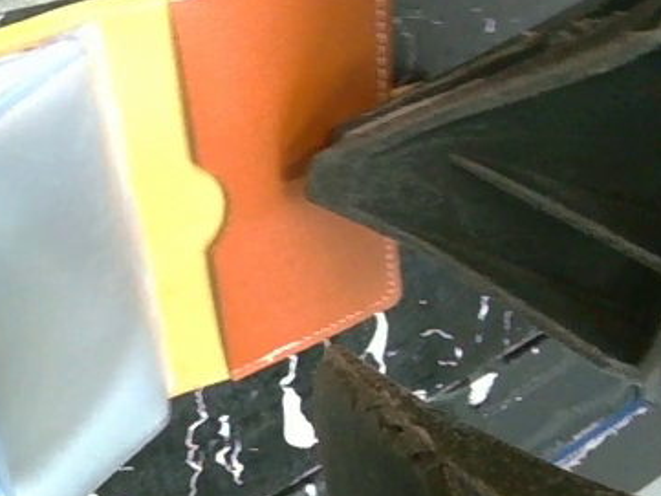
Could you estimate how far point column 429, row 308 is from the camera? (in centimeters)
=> 25.9
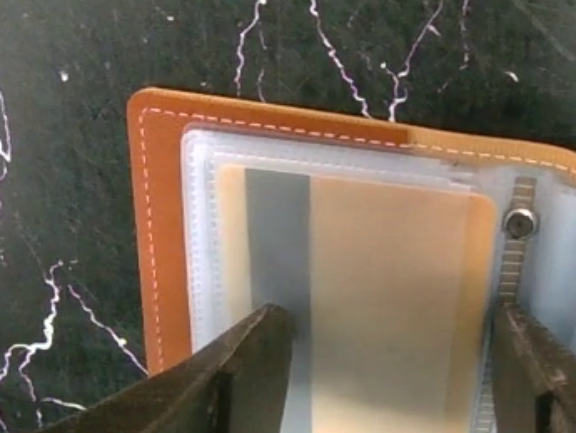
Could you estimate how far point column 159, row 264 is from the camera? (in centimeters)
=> 17.2
